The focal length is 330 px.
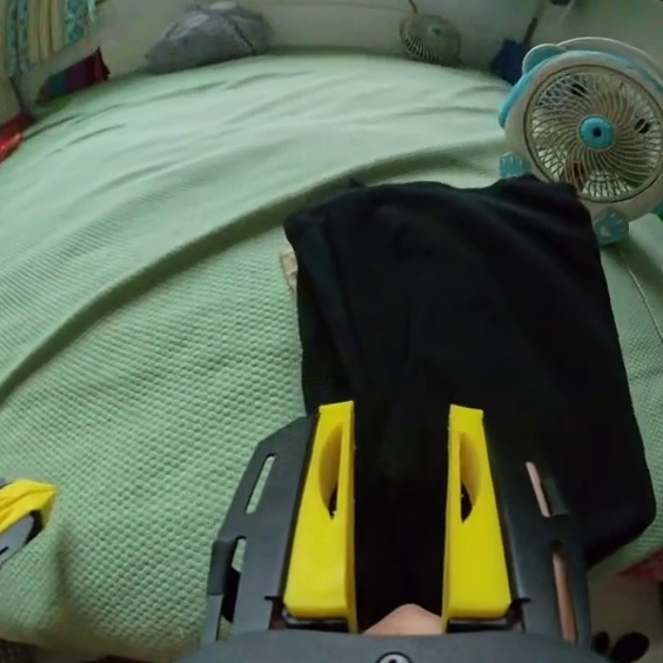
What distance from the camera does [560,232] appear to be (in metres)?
0.232

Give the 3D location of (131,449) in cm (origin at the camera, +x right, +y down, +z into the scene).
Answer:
(-15.6, 7.7, 21.9)

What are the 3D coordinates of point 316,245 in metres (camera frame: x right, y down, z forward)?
(-0.012, -0.065, 0.252)

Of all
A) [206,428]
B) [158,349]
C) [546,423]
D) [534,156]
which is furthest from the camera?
[534,156]

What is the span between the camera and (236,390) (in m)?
0.242

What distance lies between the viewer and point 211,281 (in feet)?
0.977

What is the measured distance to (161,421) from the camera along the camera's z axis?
0.759 feet

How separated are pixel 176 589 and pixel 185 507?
5.7 cm

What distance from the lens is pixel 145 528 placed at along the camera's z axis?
18.5 centimetres

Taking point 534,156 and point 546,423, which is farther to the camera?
point 534,156

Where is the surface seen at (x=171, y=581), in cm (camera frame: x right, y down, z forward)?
(-11.8, 15.1, 16.5)

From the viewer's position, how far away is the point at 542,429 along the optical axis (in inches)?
6.68

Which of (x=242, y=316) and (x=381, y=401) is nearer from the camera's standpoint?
(x=381, y=401)

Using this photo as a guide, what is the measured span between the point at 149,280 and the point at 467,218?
0.920 ft

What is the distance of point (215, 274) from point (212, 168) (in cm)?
20.3

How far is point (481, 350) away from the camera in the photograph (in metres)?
0.193

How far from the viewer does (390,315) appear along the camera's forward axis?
208 mm

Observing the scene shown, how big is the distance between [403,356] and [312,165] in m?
0.320

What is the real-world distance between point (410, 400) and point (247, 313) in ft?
0.528

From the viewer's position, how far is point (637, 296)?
311 mm

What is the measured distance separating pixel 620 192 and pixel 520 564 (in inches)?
19.63

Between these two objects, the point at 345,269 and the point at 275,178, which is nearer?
the point at 345,269

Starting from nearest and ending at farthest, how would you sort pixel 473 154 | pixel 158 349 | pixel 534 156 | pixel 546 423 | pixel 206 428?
pixel 546 423
pixel 206 428
pixel 158 349
pixel 534 156
pixel 473 154
